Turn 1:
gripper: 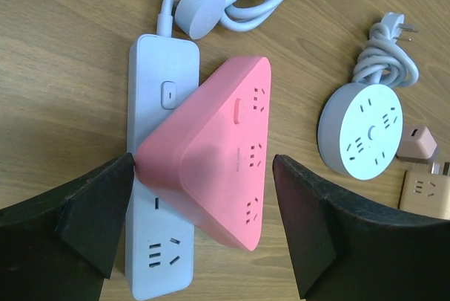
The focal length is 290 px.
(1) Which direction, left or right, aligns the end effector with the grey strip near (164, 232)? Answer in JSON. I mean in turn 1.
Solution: {"result": "left"}
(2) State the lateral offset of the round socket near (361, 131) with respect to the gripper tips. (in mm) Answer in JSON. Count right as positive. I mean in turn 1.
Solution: {"right_mm": 152}
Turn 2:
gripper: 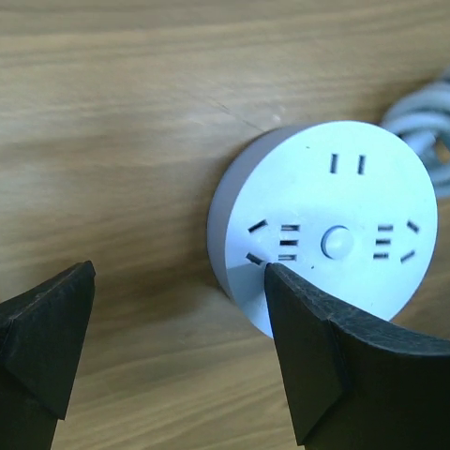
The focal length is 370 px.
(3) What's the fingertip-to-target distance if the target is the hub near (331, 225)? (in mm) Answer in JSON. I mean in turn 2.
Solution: {"result_mm": 66}
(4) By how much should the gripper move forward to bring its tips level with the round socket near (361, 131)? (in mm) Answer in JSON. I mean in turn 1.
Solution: {"result_mm": 96}
